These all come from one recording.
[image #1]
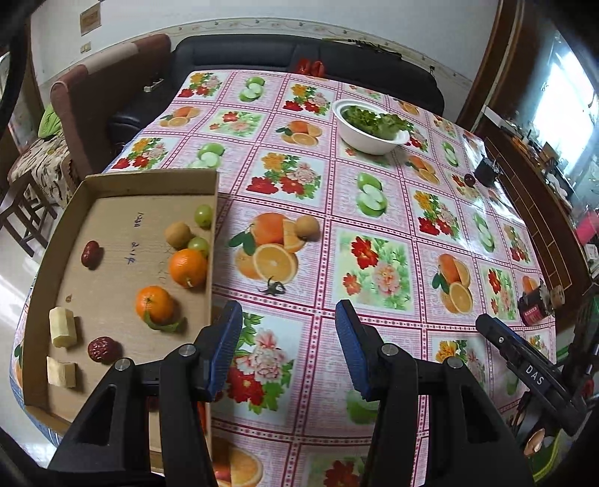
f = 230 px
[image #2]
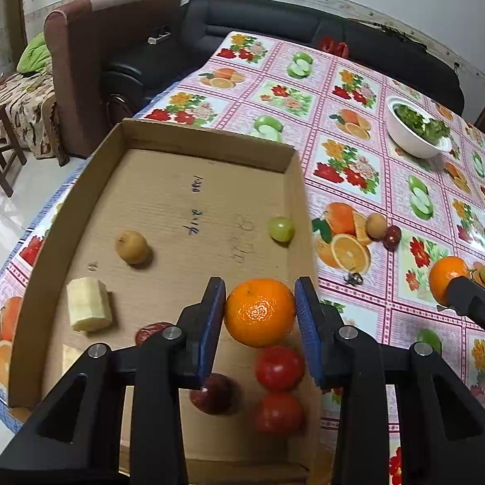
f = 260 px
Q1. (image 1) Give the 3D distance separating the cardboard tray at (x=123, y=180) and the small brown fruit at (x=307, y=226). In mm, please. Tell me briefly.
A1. From the cardboard tray at (x=123, y=180) to the small brown fruit at (x=307, y=226) it is 240mm.

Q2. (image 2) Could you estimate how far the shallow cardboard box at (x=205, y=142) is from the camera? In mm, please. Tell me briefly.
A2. The distance between the lens and the shallow cardboard box at (x=205, y=142) is 266mm.

